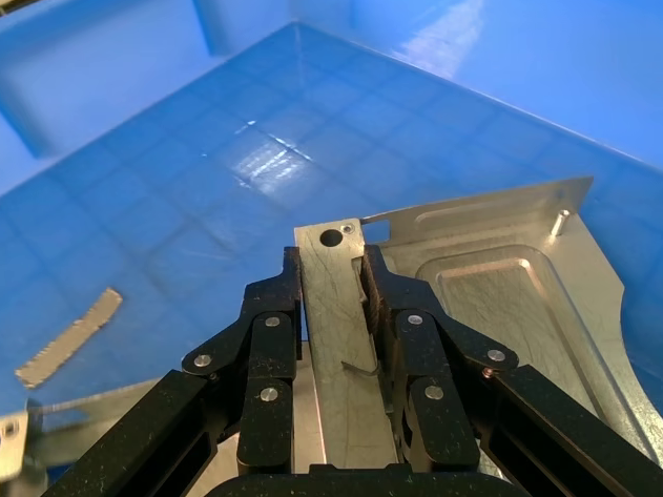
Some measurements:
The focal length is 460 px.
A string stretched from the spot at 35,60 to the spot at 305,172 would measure 140mm.
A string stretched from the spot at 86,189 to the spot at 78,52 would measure 68mm.
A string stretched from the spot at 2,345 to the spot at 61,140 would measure 114mm.
